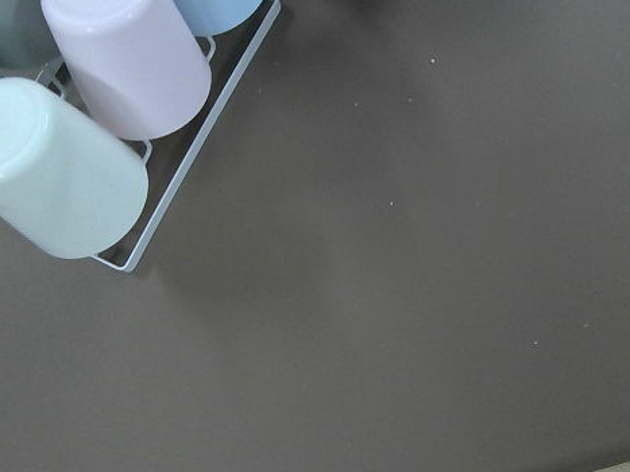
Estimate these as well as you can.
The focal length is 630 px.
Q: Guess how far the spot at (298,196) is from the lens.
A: 0.444 m
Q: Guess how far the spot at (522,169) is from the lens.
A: 0.433 m
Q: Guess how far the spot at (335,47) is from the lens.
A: 0.461 m
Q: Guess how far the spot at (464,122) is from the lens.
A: 0.443 m
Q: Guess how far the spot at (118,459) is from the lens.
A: 0.424 m
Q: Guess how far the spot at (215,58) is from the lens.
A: 0.464 m
